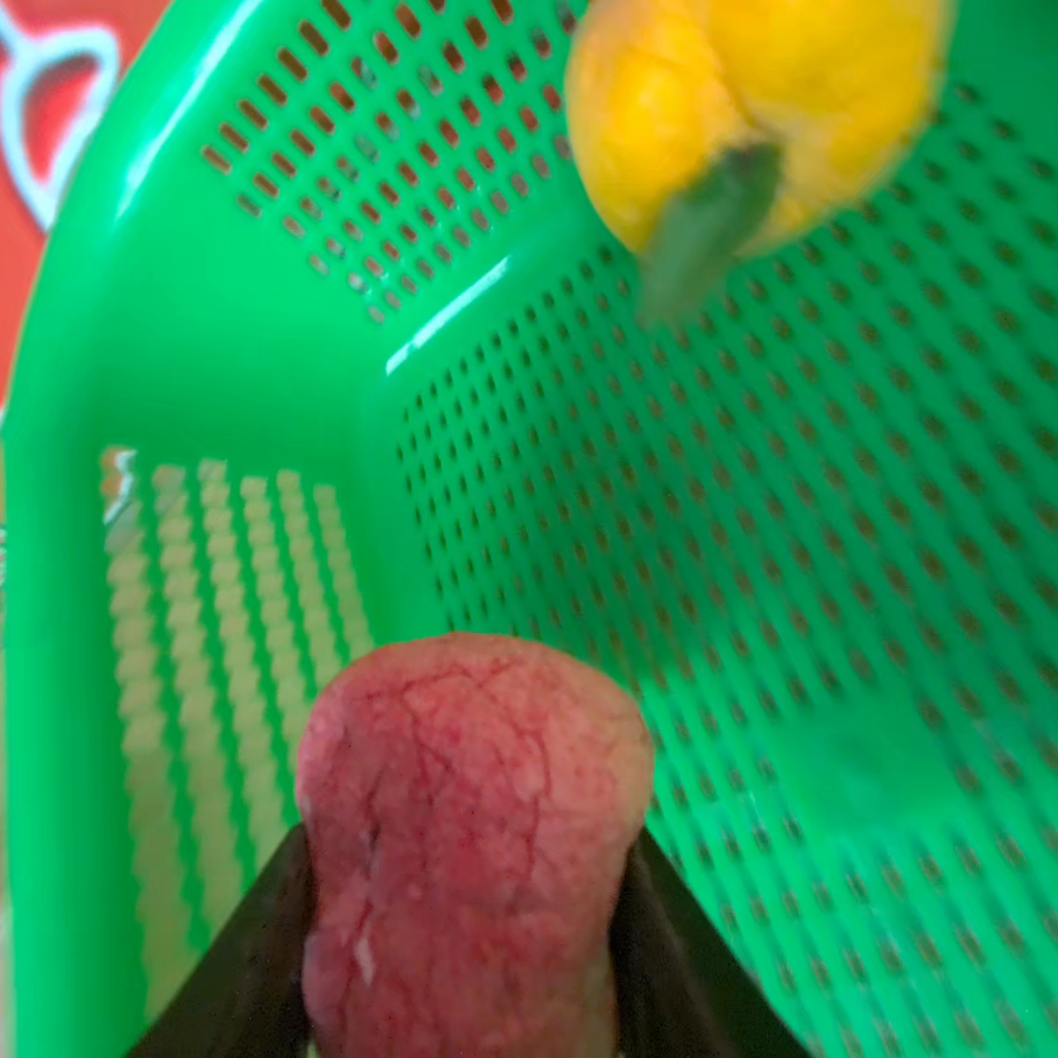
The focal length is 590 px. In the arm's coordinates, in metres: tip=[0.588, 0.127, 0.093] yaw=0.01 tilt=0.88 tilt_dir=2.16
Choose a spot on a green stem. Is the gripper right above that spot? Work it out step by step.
Green stem: at (710, 219)
Going straight down, the gripper lands at: (472, 853)
Offset right in the picture: about 0.041 m
Offset up in the picture: about 0.105 m
Picture right, in the arm's axes = (cos(yaw), sin(yaw)) = (cos(0.01), sin(0.01)) = (1.000, 0.010)
Picture up, in the arm's axes = (-sin(yaw), cos(yaw)) = (-0.010, 1.000)
Move = offset right * picture right + offset up * picture up = 0.041 * (1.000, 0.010) + 0.105 * (-0.010, 1.000) = (0.040, 0.105) m
Target = tip + move = (0.588, 0.127) + (0.040, 0.105) = (0.628, 0.232) m
Distance to move = sqrt(0.040^2 + 0.105^2) = 0.112 m
Lined up (within 0.02 m)? 0.112 >= 0.02, so no
